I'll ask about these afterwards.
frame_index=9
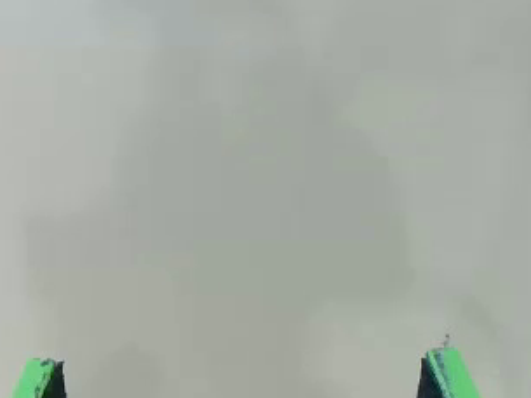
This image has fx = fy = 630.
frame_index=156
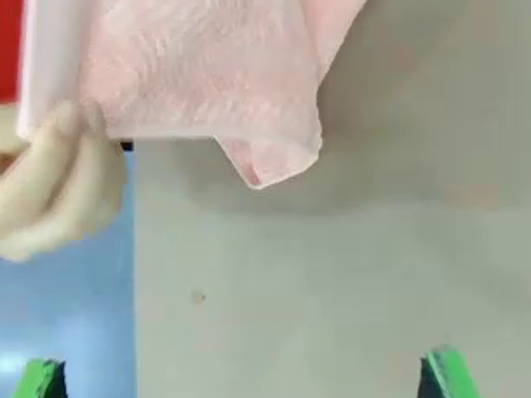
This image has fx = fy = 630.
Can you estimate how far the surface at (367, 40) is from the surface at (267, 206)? 7.9 inches.
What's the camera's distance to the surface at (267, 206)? 26.0 inches.
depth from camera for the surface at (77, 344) 84.9 inches.
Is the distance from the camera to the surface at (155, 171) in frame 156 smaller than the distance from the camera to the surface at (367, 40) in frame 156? No.
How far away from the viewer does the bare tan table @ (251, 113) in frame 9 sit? 10.3 inches.
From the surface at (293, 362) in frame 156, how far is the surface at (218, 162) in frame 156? 9.1 inches.
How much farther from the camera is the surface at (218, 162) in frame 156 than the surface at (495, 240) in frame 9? 17.5 inches.
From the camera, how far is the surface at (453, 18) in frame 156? 21.4 inches.
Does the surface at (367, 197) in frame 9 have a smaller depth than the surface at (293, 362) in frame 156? Yes.
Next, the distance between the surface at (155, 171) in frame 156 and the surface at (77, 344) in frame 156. 63.5 inches.
